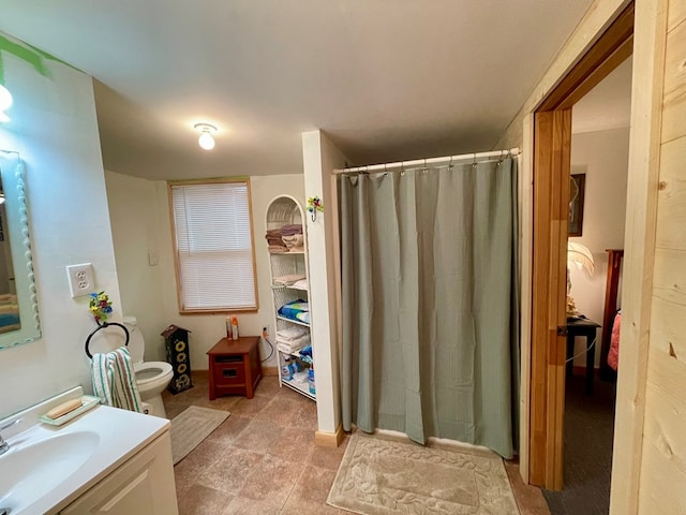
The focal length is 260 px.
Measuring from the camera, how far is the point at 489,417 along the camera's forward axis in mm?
1631

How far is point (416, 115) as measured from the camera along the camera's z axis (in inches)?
59.6

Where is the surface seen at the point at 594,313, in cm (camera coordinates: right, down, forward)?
(234, 52, 240)

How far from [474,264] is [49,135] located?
211 cm

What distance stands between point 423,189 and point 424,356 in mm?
1112

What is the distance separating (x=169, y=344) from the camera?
8.52 feet

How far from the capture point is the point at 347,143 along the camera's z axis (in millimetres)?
1954

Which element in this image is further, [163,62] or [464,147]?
[464,147]

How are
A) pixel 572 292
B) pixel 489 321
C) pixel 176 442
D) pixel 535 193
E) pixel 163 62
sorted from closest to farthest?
pixel 163 62 < pixel 535 193 < pixel 489 321 < pixel 176 442 < pixel 572 292

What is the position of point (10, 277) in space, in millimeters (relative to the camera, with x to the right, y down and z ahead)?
(-1156, 69, 896)

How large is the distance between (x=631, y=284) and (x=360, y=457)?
5.68 ft

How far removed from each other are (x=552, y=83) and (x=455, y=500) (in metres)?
2.07

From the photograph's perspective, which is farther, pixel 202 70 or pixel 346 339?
pixel 346 339

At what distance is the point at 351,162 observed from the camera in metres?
2.42

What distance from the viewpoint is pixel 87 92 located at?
3.51 ft

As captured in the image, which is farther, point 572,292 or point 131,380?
point 572,292

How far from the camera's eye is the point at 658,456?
1.92ft

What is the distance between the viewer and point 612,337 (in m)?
2.12

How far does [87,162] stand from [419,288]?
1.79 m

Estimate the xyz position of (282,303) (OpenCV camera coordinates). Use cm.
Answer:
(-60, 45, 256)

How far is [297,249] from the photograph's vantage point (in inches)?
90.4

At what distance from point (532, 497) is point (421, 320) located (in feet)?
3.43

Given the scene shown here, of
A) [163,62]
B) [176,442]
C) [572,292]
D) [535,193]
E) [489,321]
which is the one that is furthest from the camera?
[572,292]
